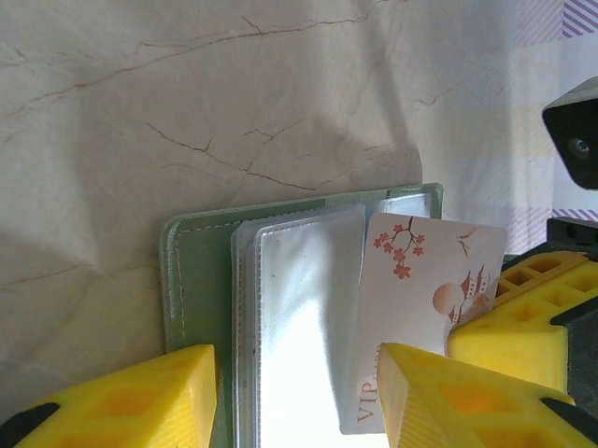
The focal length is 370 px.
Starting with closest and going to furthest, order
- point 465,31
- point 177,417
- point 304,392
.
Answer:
1. point 177,417
2. point 304,392
3. point 465,31

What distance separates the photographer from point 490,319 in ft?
0.45

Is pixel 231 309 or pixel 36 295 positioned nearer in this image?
pixel 36 295

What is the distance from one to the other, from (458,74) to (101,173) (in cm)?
21.8

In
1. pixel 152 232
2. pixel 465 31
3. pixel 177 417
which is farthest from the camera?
pixel 465 31

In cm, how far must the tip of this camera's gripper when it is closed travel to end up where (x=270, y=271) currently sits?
2.5

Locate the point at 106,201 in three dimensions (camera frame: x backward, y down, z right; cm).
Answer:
(-7.7, -0.5, -4.0)

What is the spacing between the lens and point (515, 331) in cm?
12.5

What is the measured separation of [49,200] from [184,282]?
35mm

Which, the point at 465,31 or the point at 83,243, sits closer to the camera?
the point at 83,243

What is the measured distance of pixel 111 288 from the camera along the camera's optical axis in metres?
0.08

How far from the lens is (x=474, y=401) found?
71 mm

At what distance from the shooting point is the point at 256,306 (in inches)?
3.81

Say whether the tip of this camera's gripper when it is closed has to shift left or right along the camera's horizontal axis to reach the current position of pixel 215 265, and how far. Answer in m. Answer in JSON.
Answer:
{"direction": "left", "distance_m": 0.021}

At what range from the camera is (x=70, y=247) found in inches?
2.85

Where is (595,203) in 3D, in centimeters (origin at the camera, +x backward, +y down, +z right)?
(-57.5, -3.4, 47.8)

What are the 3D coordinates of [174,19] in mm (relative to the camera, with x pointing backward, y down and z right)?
(-85, -48, -28)

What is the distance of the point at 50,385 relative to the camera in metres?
0.07

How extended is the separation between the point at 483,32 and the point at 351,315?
0.23 m

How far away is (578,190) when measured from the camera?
58.6 cm

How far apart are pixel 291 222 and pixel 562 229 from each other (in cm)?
14.9

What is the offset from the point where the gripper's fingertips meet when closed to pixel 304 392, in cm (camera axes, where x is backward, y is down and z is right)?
(-2.5, 1.9, 0.3)

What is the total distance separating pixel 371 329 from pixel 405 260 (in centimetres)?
2.9

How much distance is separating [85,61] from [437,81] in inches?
7.14

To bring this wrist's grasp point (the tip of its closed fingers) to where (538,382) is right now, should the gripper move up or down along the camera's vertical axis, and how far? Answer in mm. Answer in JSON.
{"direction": "down", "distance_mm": 18}

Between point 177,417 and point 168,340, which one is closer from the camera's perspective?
point 177,417

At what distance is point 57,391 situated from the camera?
0.238 feet
